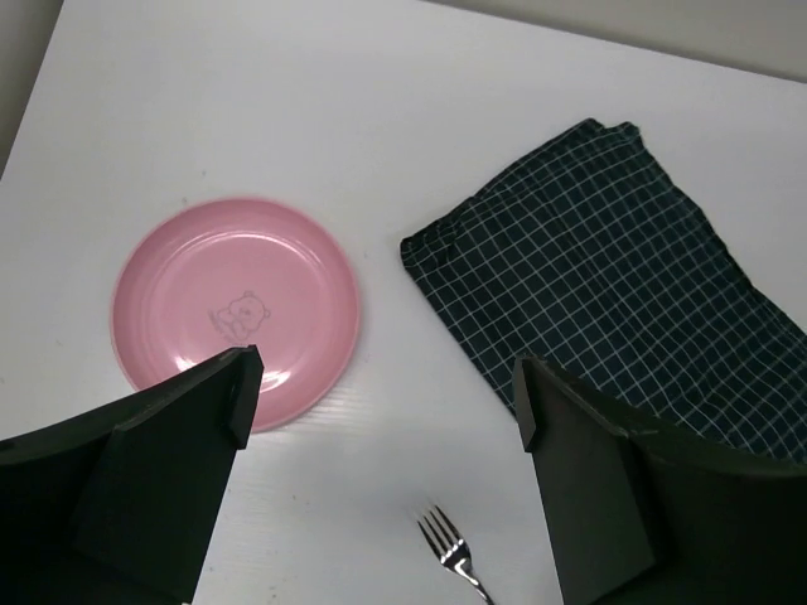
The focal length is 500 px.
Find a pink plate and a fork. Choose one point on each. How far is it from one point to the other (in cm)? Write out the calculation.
Pink plate: pixel (236, 309), depth ~ 42.7 cm
Fork: pixel (445, 536), depth ~ 40.9 cm
Difference in the image plane ~ 26.0 cm
Depth difference = 42.7 - 40.9 = 1.8 cm
Straight-line distance = sqrt(difference in the image plane**2 + depth difference**2) = sqrt(26.0**2 + 1.8**2) = 26.1 cm
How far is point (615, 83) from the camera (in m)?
0.552
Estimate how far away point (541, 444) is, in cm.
12.9
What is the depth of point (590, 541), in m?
0.096
